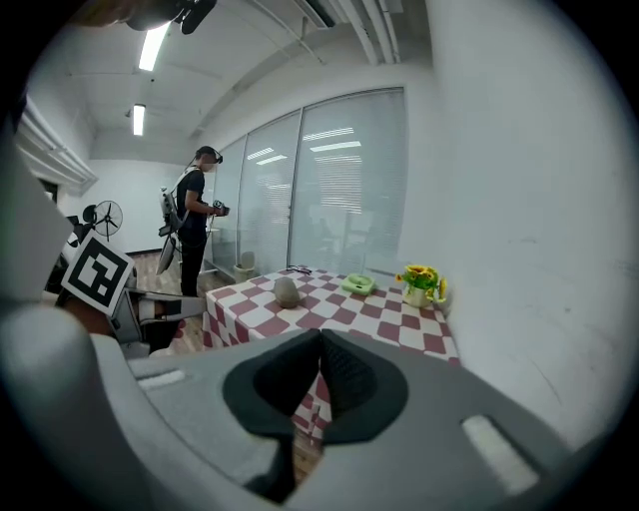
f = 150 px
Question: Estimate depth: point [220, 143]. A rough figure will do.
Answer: 2.2m

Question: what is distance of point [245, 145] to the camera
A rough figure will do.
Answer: 1.8m

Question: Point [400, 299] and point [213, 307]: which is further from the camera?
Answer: point [400, 299]

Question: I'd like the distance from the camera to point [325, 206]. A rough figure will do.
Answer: 1.3m

